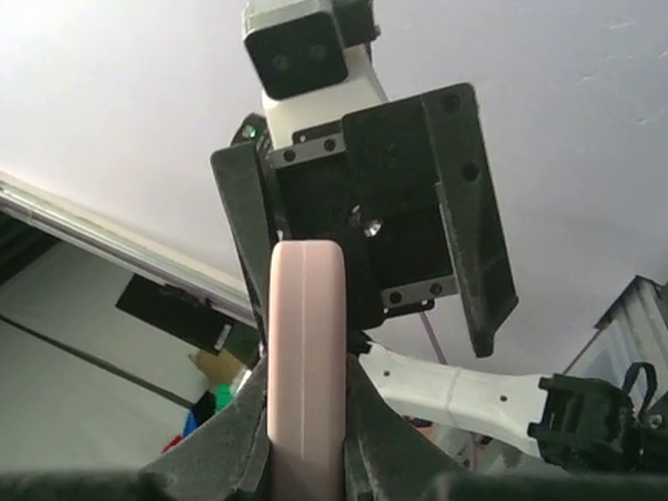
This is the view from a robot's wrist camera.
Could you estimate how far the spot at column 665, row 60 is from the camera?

67.3 centimetres

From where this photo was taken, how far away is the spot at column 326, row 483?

8.7 centimetres

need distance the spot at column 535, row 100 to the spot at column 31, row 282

339.8 centimetres

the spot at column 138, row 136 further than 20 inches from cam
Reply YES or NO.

YES

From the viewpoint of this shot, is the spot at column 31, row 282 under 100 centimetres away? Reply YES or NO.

NO

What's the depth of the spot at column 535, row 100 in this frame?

72.2 centimetres

